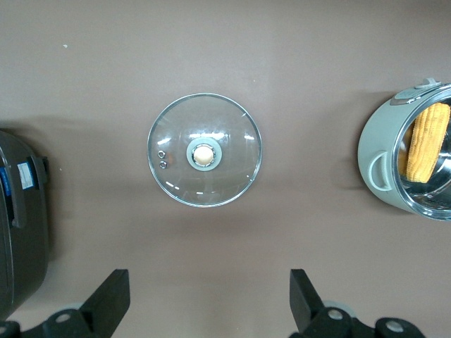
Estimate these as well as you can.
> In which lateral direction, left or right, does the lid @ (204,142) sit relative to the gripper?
Left
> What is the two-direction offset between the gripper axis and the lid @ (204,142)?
Left 3.6 centimeters and up 8.7 centimeters
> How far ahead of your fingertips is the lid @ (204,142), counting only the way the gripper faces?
About 39.0 centimeters
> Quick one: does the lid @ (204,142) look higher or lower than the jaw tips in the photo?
Higher
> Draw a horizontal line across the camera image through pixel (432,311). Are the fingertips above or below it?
Above
